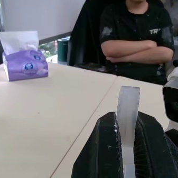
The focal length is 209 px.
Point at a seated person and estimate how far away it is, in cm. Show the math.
Location: (138, 26)
Edges: (99, 30), (172, 30)
Size in the image = 172 - 99 = 73 px
Actual size: about 38.7 cm
Depth = focal length * actual size / size in the image = 209 * 38.7 / 73 = 110.8 cm
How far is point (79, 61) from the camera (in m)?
1.234
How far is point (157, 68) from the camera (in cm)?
108.7
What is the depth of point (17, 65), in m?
0.562
